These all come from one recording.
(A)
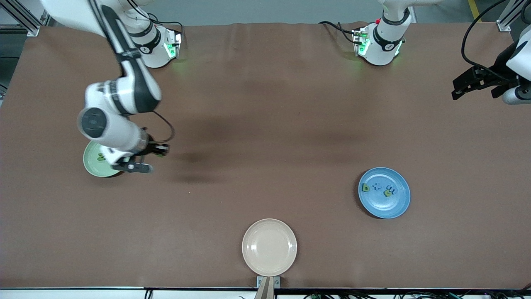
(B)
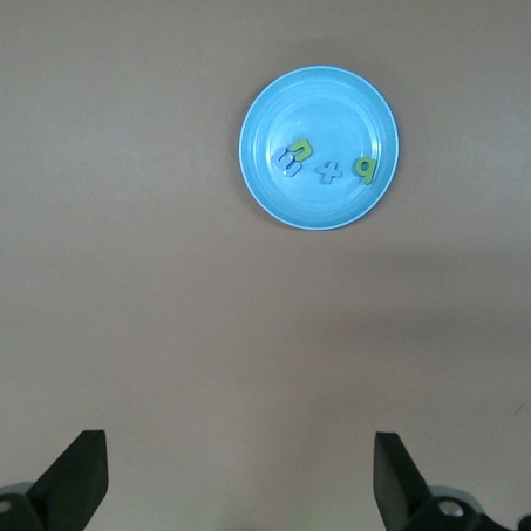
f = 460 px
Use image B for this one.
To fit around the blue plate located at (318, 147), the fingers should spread 20.3 centimetres.
